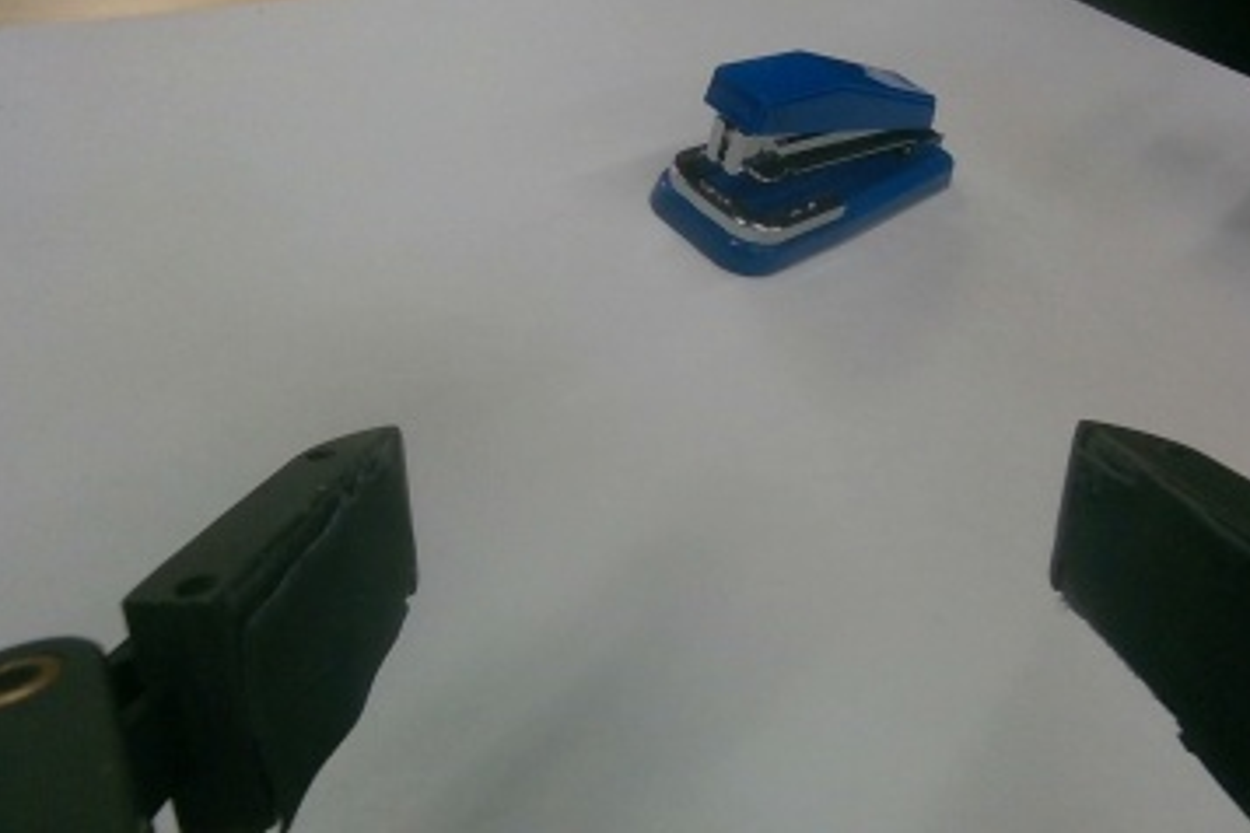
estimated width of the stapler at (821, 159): 6.8 centimeters
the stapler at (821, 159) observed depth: 26.8 centimeters
